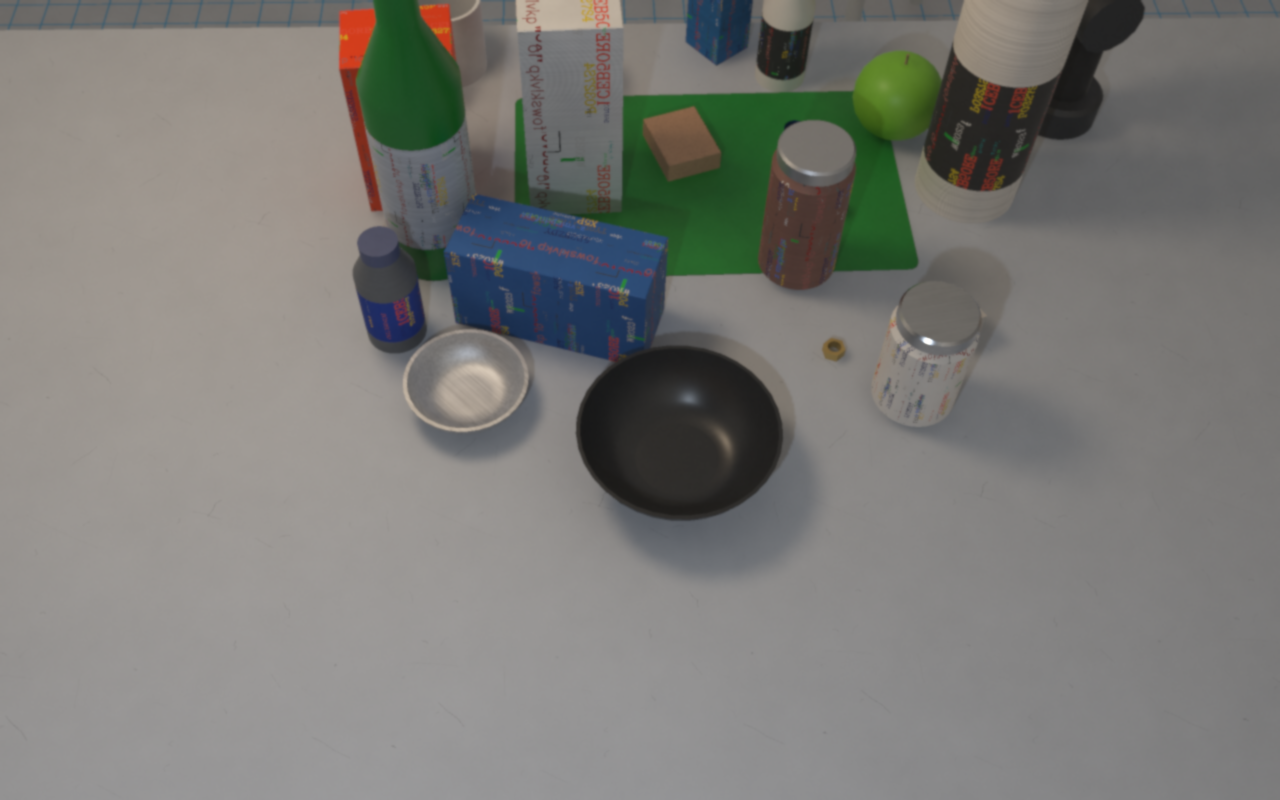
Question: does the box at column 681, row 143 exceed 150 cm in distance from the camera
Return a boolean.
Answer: False

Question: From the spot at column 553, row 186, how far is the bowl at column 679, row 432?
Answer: approx 24.9 cm

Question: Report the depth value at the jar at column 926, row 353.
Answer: That's 91.8 cm.

